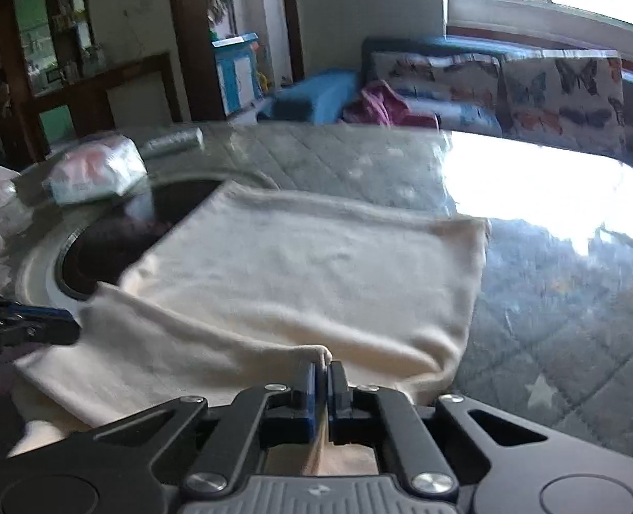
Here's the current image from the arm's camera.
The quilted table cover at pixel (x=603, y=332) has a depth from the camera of 21 cm.
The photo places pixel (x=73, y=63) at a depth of 196 cm.
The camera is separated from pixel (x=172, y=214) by 41 cm.
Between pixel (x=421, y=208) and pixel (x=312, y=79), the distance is 142 cm.
